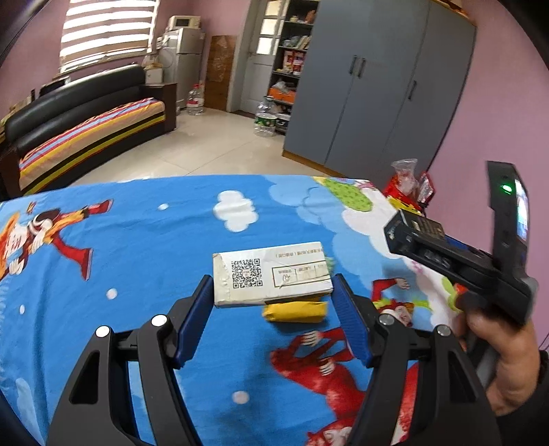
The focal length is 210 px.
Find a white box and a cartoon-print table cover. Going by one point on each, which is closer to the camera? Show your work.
White box: pixel (273, 274), depth ≈ 11.5 cm
Cartoon-print table cover: pixel (103, 234), depth ≈ 21.6 cm
Depths: 11.5 < 21.6
Closer: white box
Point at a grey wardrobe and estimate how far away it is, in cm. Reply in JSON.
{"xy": [386, 68], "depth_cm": 102.0}
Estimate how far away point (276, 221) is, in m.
0.298
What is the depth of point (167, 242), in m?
0.234
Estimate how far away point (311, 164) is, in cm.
176.9
